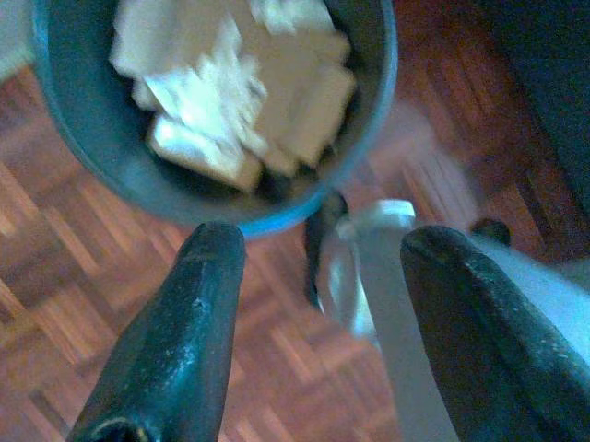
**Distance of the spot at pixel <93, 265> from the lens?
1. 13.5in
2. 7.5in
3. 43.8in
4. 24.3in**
4

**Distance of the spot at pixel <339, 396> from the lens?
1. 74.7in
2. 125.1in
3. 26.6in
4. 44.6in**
3

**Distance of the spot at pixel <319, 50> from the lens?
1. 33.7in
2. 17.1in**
2

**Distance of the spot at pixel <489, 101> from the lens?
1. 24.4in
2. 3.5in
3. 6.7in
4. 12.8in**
1

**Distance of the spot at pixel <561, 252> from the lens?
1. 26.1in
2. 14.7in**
1

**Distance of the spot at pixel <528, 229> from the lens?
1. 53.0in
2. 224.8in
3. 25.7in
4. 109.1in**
3

